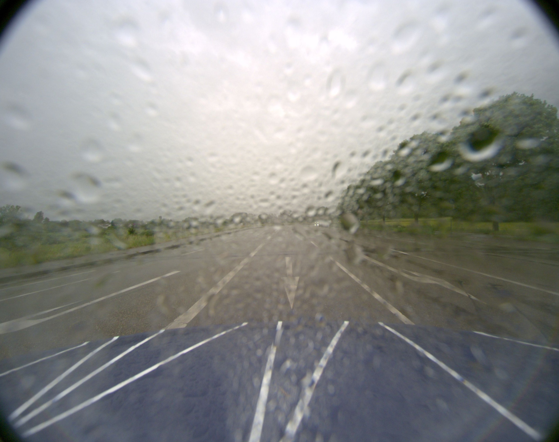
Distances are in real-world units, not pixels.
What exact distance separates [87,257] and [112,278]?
20.3ft

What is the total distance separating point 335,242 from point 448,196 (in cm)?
1828

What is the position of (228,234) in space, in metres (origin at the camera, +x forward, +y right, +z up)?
(27.69, -7.40, -1.52)

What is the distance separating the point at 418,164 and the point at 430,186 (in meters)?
2.82

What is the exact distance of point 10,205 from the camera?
28573mm

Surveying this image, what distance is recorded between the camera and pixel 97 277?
701 centimetres

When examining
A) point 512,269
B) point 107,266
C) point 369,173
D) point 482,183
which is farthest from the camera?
point 369,173

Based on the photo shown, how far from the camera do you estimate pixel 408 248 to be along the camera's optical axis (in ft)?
33.6

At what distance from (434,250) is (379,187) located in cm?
1973

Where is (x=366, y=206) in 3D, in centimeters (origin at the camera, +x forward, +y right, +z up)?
(4362, 1901, 361)

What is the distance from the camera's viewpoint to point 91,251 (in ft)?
38.8

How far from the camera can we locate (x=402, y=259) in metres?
7.65

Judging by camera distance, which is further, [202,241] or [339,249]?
[202,241]

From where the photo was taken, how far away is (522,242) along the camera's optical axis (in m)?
11.6

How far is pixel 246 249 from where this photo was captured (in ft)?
39.6

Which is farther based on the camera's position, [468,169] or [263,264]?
[468,169]

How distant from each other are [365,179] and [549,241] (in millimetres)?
26845

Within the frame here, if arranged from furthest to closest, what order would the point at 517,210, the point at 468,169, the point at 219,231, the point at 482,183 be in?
the point at 517,210 > the point at 219,231 > the point at 482,183 > the point at 468,169

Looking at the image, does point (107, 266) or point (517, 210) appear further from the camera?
point (517, 210)

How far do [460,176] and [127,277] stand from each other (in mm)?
23099

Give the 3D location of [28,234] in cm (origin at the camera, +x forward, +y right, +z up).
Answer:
(2903, -3734, -165)

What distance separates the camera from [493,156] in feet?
46.7

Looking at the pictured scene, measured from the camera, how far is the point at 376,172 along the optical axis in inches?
1362
